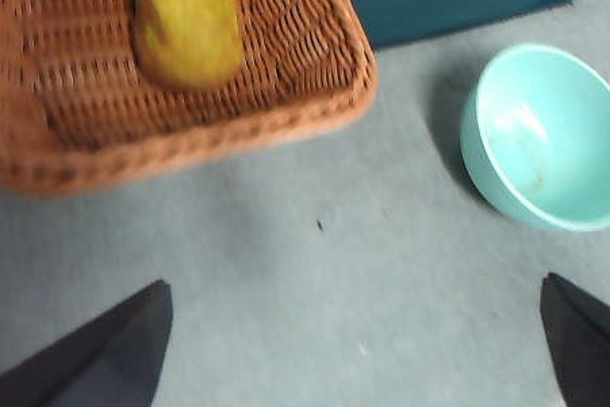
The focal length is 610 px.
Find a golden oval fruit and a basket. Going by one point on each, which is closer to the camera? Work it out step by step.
Golden oval fruit: pixel (190, 19), depth ≈ 30.7 cm
Basket: pixel (322, 77), depth ≈ 34.6 cm
Depths: 30.7 < 34.6
Closer to the camera: golden oval fruit
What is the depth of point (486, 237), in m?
0.40
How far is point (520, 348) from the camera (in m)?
0.38
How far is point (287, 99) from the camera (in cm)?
35.9
